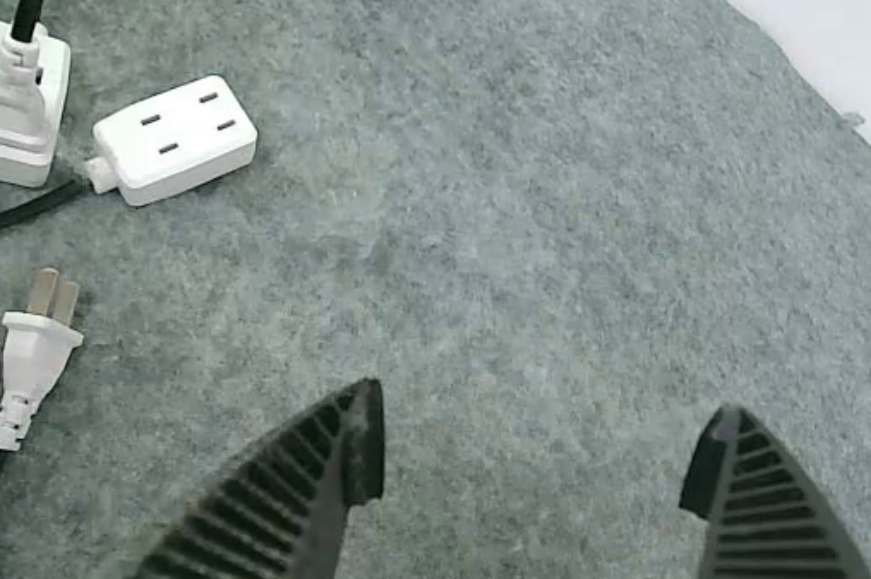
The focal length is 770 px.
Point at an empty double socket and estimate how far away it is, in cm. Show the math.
Pixel: (175, 139)
Edge pixels: (105, 169), (245, 113)
Size in pixels = sqrt((245 - 105)^2 + (169 - 113)^2) = 151 px
Real size ≈ 5.0 cm
Distance = focal length * real size / size in pixels = 770 * 5.0 / 151 = 25.5 cm
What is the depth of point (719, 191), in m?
0.424
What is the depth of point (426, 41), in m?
0.360
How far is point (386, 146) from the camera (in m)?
0.328
